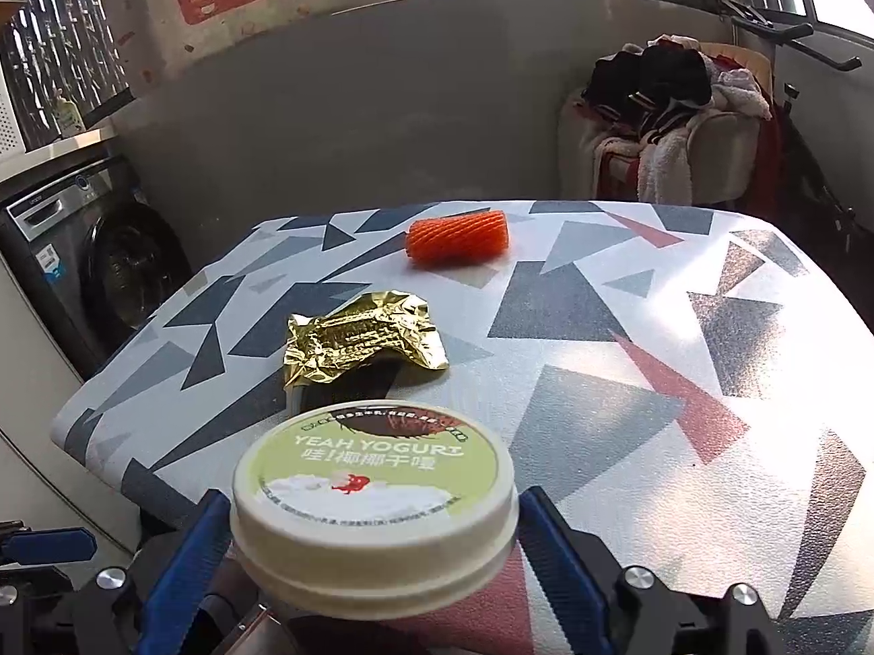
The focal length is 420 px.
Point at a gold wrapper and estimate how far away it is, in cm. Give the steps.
Pixel: (324, 347)
Endpoints: (287, 344), (435, 327)
Apparent size = √((435 - 287)² + (344 - 327)²) = 149 px
Actual size ≈ 12.9 cm
Depth = focal length × actual size / apparent size = 420 × 12.9 / 149 = 36.4 cm
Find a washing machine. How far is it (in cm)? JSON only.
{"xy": [92, 256], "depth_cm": 79.0}
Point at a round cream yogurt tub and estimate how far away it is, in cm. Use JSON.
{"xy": [369, 508], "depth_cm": 9.2}
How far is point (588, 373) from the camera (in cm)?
26.7
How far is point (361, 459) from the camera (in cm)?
11.0
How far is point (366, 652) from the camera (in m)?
0.351
